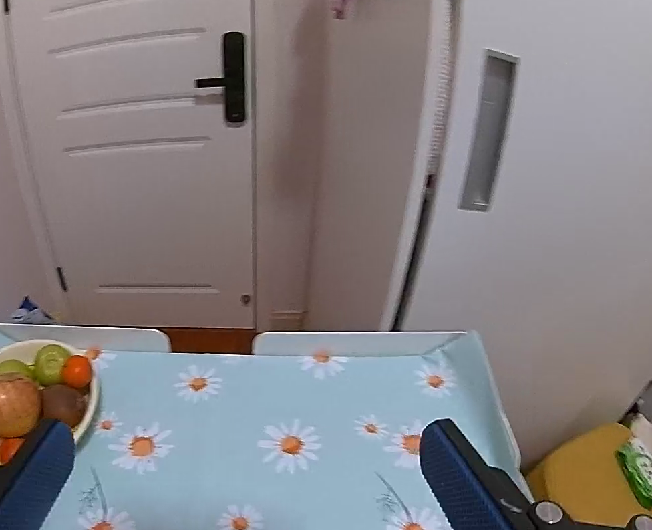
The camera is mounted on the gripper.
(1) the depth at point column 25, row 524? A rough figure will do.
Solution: 2 inches.
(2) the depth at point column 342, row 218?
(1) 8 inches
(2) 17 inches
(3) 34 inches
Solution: (3) 34 inches
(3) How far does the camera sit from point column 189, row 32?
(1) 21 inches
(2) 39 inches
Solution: (2) 39 inches
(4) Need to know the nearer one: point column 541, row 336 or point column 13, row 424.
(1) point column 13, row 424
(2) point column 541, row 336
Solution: (1) point column 13, row 424
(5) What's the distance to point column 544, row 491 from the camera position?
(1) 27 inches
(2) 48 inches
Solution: (1) 27 inches
